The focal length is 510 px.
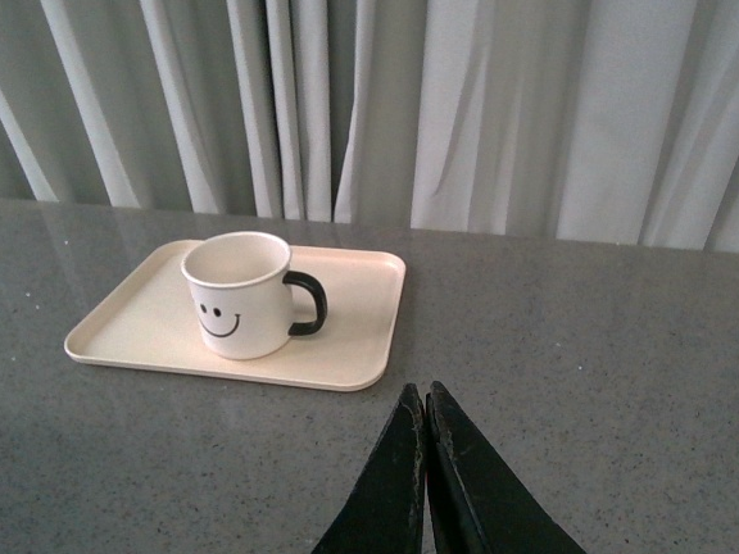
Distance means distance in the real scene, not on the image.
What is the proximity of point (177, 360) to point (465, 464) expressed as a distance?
0.44 meters

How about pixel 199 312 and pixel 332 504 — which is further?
pixel 199 312

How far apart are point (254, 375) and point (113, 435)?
11.6 centimetres

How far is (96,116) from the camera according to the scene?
2.282 feet

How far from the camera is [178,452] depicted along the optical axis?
0.38m

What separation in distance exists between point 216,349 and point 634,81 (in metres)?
0.49

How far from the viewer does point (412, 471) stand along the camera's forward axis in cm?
7.3

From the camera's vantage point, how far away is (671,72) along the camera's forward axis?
1.637ft

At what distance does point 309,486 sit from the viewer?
0.35 m

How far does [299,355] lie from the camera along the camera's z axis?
47.2cm

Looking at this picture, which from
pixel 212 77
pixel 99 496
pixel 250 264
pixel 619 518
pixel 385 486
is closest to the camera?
pixel 385 486

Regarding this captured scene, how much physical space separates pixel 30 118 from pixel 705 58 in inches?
33.58

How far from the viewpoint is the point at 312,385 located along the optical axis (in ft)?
1.41

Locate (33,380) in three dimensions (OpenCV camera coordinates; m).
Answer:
(-0.297, 0.092, 0.455)

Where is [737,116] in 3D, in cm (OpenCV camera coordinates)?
(37.6, -16.5, 50.9)

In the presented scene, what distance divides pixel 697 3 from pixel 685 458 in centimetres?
40.7

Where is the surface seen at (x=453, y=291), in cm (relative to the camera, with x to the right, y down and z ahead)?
(9.3, 1.6, 56.4)

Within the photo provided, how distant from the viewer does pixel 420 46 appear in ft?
1.91

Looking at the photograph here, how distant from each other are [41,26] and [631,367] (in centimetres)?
80.7

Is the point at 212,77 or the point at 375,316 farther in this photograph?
the point at 212,77

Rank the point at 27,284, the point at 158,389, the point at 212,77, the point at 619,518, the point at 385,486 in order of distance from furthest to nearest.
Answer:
the point at 212,77 > the point at 27,284 > the point at 158,389 > the point at 619,518 > the point at 385,486

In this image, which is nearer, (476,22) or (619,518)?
(619,518)

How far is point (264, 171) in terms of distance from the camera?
69.0 cm
